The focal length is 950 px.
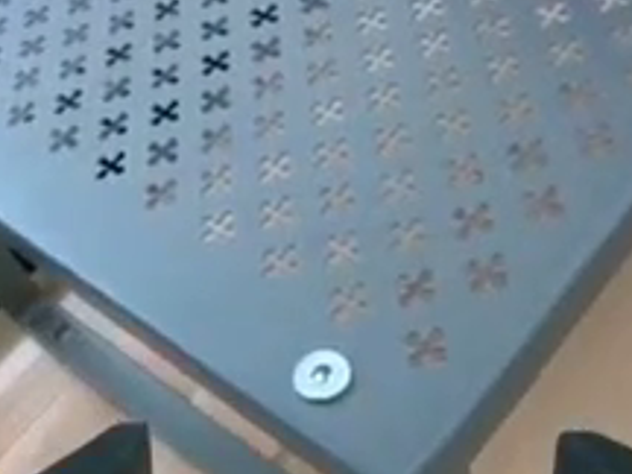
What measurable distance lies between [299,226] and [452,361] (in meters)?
0.04

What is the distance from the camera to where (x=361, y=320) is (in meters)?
0.15

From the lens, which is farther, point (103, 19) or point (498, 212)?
point (103, 19)

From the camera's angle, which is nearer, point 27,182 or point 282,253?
point 282,253

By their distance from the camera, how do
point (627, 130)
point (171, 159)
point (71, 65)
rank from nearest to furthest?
point (627, 130) < point (171, 159) < point (71, 65)

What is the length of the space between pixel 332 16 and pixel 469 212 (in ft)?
0.20

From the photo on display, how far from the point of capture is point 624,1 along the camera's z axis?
18.4 centimetres

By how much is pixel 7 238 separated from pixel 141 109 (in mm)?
39

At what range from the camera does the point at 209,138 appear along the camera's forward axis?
0.624 feet

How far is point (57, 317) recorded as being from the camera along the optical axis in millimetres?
351

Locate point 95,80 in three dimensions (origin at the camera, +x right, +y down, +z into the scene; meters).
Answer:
(-0.049, -0.034, 0.210)

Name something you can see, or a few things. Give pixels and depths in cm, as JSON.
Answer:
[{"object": "grey perforated stand", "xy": [437, 33], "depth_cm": 19.2}]

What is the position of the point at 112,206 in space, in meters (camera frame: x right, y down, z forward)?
(-0.040, -0.006, 0.185)

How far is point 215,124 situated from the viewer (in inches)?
7.55

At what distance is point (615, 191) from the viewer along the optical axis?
0.520 ft

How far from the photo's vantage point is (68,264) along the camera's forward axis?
0.18 meters

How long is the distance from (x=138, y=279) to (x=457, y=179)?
60 mm

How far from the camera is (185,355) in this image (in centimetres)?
16.1
